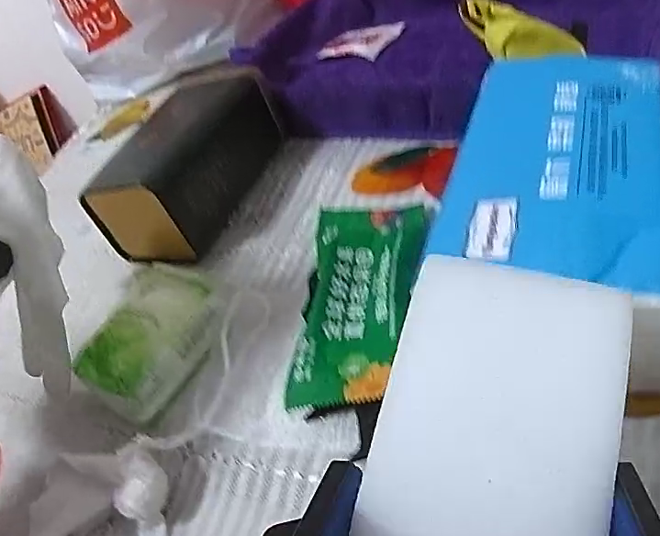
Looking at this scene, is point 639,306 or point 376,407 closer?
point 639,306

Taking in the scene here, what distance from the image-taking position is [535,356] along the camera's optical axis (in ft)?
0.366

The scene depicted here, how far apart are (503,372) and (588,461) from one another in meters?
0.026

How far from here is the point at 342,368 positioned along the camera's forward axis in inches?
8.46

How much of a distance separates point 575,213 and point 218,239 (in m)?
0.228

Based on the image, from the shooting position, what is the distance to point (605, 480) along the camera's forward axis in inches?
3.72

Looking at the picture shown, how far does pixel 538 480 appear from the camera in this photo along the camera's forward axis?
9.7 cm

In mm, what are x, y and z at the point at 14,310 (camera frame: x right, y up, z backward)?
(-255, -25, -400)

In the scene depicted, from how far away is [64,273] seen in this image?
15.74 inches

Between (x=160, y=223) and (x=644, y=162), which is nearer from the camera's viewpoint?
(x=644, y=162)

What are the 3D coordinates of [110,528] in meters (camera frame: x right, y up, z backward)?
(-0.106, -0.111, -0.225)

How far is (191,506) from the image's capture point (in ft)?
0.711

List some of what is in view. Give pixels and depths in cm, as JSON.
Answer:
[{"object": "dark open tin box", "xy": [184, 173], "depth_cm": 31.2}, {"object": "blue tissue pack", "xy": [570, 173], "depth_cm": 18.1}, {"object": "crumpled white mask", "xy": [122, 485], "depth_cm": 22.1}, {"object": "green snack packet", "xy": [361, 304], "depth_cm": 23.9}, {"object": "green wipes pack", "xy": [150, 339], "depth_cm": 26.3}, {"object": "glove", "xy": [36, 239], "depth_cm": 25.8}]

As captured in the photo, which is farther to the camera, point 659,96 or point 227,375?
point 227,375

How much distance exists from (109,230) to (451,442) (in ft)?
0.990

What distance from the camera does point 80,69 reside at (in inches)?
24.12

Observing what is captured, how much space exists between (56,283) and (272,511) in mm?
151

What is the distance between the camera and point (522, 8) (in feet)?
1.382
